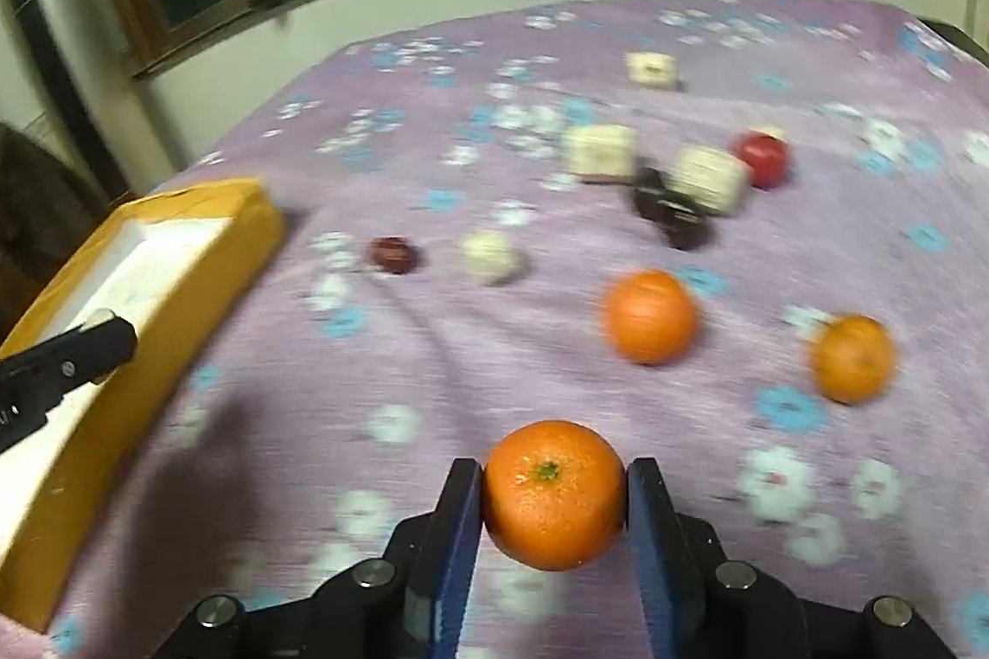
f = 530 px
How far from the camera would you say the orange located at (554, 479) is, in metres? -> 0.103 m.
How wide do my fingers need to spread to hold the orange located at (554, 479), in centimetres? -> 2.8 cm.
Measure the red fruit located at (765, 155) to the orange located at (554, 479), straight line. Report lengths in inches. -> 8.1 in.
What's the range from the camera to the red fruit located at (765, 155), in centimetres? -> 23.5 cm.
